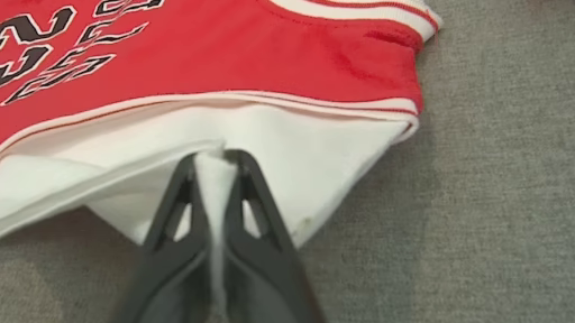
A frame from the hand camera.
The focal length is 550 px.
1. How far back from the lens is the spot at pixel (389, 167)? (in centimetres) A rough figure will do. Answer in JSON.
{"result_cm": 20}
2. I need the depth offset of the spot at pixel (19, 298) relative to the spot at pixel (432, 311), please. (in centimetres) A rough figure will do. Answer in JSON.
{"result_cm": 4}
3. Can you tell how far the spot at pixel (391, 212) is from the camera? (in centimetres) A rough figure will do. Answer in JSON.
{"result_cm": 19}
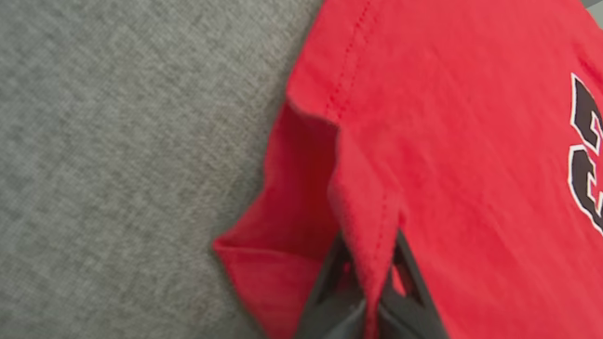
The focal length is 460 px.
4. How far back from the lens is the spot at pixel (569, 63)? (in centimetres) A rough figure will do. Answer in JSON.
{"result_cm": 25}
5. I need the depth offset of the spot at pixel (480, 238) relative to the spot at pixel (324, 70), please. (in centimetres) A rough figure will do. Answer in JSON.
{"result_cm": 2}
6. Can you tell how far the spot at pixel (73, 309) is from the camera? (in centimetres) A rough figure will do. Answer in JSON.
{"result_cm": 8}
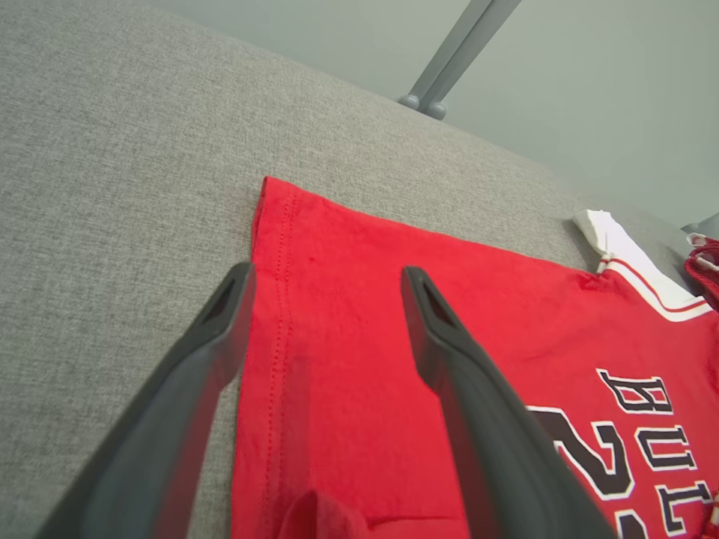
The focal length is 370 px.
7. How far back from the lens is the spot at pixel (376, 232)? (in centimetres) A rough figure will do. Answer in JSON.
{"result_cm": 21}
8. I need the depth offset of the spot at pixel (632, 375) relative to the spot at pixel (607, 440), please. (in centimetres) A rough figure will do. Answer in JSON.
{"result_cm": 4}
9. Can you tell how far the spot at pixel (669, 204) is from the camera? (in centimetres) A rough figure will do. Answer in JSON.
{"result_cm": 100}
